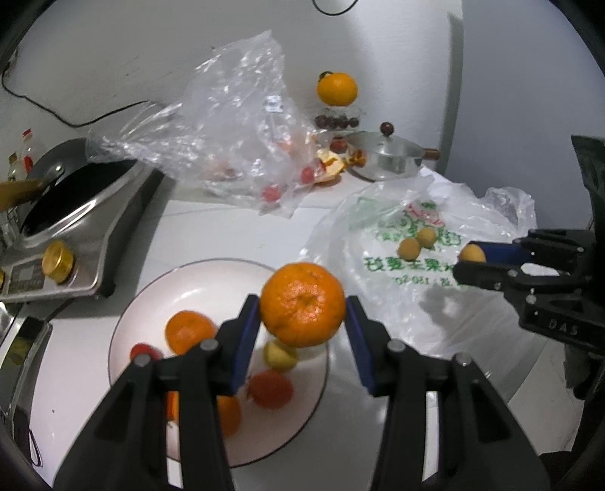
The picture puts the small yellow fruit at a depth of 0.145 m.
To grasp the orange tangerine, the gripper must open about 0.042 m.
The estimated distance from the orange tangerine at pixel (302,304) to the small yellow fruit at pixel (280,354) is 0.064 m.
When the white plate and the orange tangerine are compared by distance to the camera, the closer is the orange tangerine.
